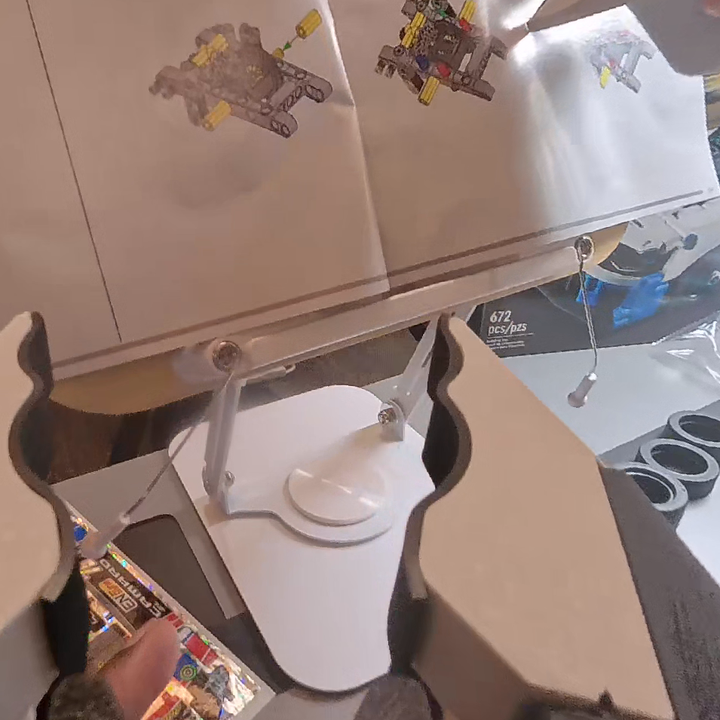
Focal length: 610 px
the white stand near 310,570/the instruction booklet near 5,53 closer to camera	the instruction booklet
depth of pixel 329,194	9.3 in
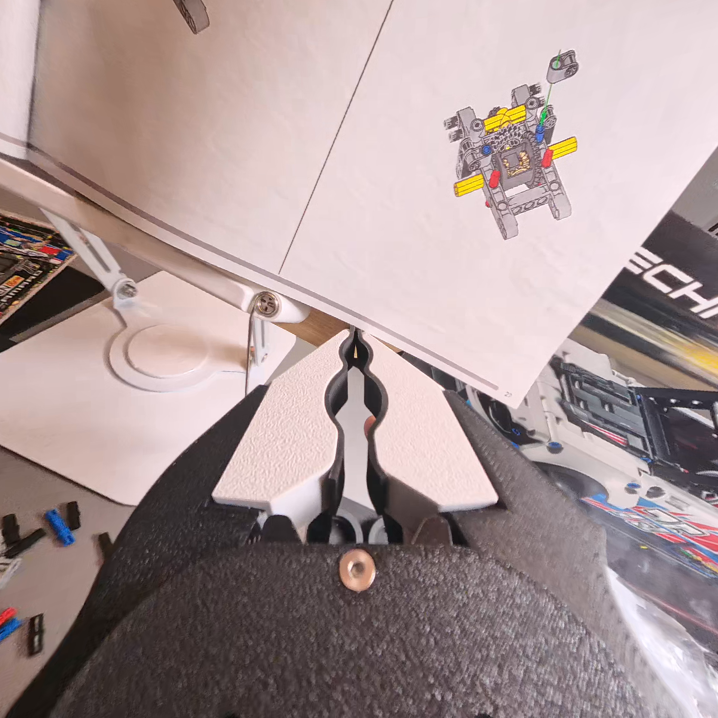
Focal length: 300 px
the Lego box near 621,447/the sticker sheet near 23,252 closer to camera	the Lego box
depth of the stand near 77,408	8.7 in
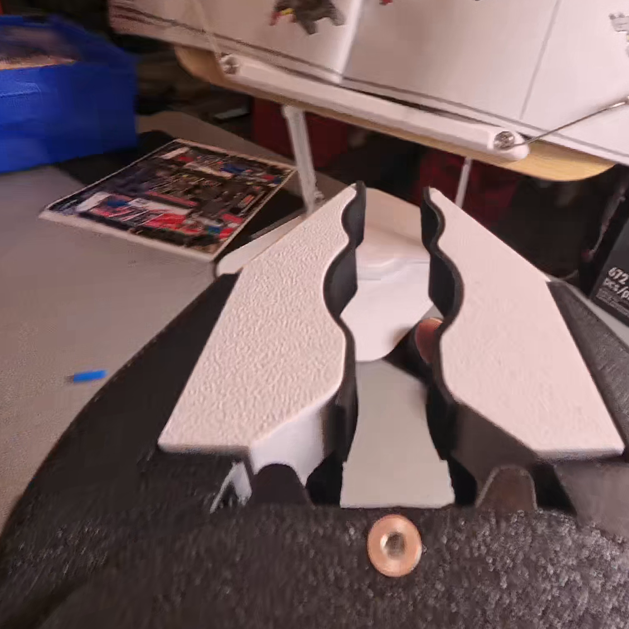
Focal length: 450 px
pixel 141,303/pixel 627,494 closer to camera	pixel 627,494
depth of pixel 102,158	20.7 in
